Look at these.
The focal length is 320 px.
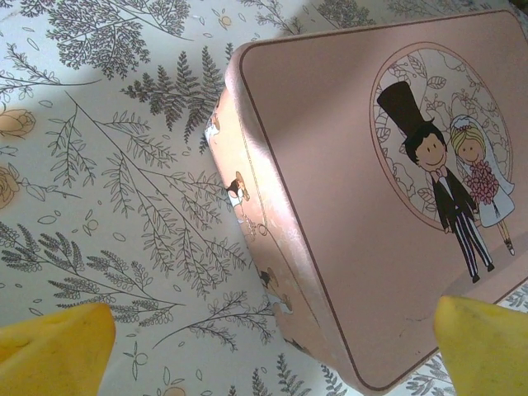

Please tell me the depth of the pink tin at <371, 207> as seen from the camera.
roughly 165 mm

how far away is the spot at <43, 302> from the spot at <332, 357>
roughly 158 mm

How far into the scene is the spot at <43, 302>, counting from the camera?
roughly 176 mm

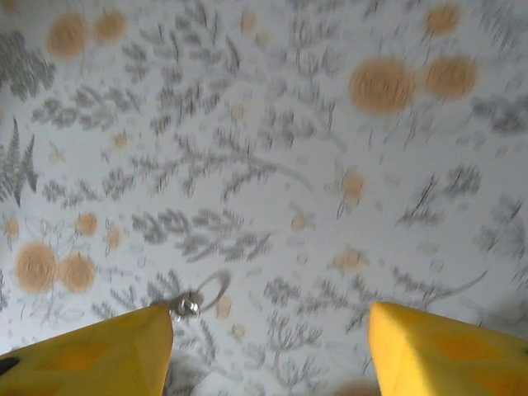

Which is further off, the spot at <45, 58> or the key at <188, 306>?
the spot at <45, 58>

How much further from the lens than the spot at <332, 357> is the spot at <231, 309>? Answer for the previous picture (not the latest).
roughly 53 mm

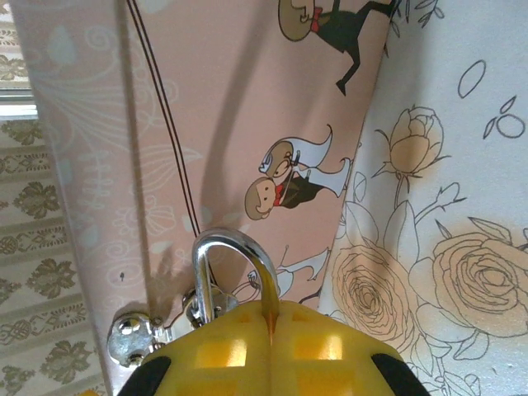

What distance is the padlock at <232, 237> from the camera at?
roughly 82 mm

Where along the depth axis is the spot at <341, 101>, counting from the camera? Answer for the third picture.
roughly 93 mm

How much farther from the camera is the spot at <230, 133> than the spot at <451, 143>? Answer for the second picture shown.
roughly 35 mm

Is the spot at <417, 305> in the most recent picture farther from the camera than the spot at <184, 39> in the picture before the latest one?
no

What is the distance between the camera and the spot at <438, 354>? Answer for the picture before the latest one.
roughly 64 mm

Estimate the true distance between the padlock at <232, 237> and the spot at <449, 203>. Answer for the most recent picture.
roughly 56 mm

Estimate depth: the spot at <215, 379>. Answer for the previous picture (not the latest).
roughly 211 mm

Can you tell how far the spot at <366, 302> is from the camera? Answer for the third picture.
roughly 115 mm

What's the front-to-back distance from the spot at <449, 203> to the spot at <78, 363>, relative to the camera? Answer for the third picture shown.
roughly 442 mm

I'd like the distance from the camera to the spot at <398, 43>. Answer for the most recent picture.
roughly 86 mm

